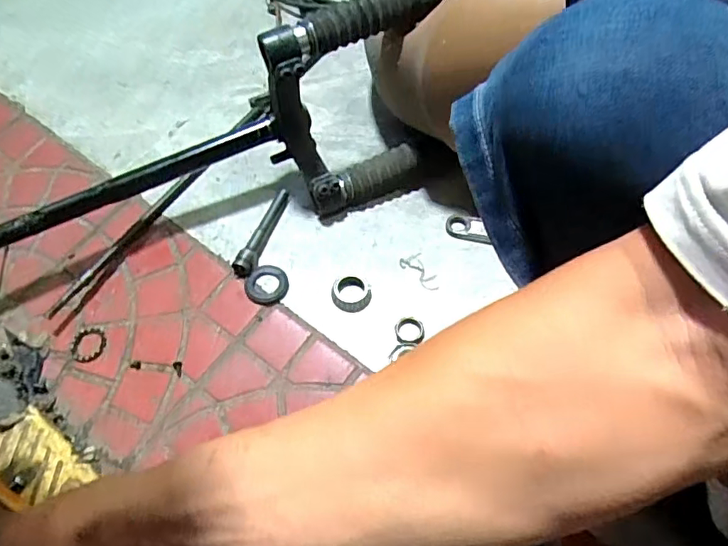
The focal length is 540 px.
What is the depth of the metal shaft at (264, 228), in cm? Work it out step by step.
Endpoints: (289, 193), (235, 274)
True size ≈ 11.9 cm
Size in pixels = √((289 - 235)² + (274 - 193)²) = 97 px
Depth = focal length × true size / size in pixels = 540 × 11.9 / 97 = 66.2 cm
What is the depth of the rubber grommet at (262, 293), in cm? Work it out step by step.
Endpoints: (244, 285), (289, 285)
True size ≈ 5.2 cm
Size in pixels = 289 - 244 = 45 px
Depth = focal length × true size / size in pixels = 540 × 5.2 / 45 = 62.4 cm
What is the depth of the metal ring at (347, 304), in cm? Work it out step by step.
Endpoints: (331, 294), (371, 294)
True size ≈ 4.7 cm
Size in pixels = 371 - 331 = 40 px
Depth = focal length × true size / size in pixels = 540 × 4.7 / 40 = 63.5 cm
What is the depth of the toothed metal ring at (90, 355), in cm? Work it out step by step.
Endpoints: (71, 344), (106, 344)
True size ≈ 4.0 cm
Size in pixels = 106 - 71 = 35 px
Depth = focal length × true size / size in pixels = 540 × 4.0 / 35 = 61.7 cm
